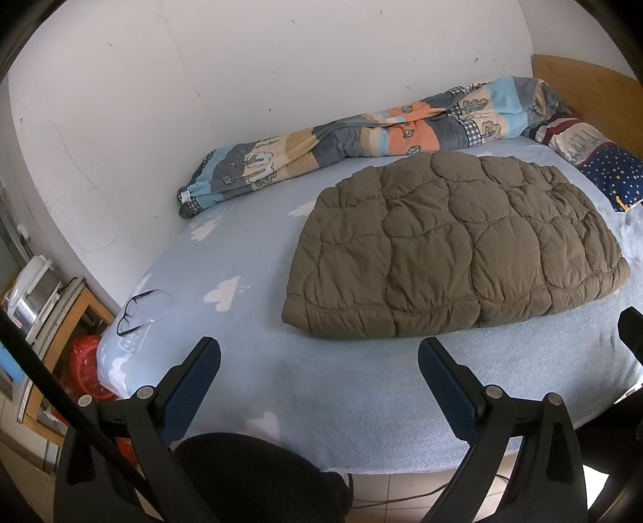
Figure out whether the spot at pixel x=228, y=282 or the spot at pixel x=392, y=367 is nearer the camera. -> the spot at pixel x=392, y=367
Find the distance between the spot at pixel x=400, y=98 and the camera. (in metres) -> 0.987m
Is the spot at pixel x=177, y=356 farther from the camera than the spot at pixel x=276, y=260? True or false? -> false
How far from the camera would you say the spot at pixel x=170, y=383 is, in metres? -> 0.069m
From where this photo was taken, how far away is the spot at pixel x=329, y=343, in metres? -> 0.325m
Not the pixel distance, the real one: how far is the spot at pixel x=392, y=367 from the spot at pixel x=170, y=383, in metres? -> 0.258m
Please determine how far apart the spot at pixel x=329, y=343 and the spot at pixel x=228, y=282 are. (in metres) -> 0.289m
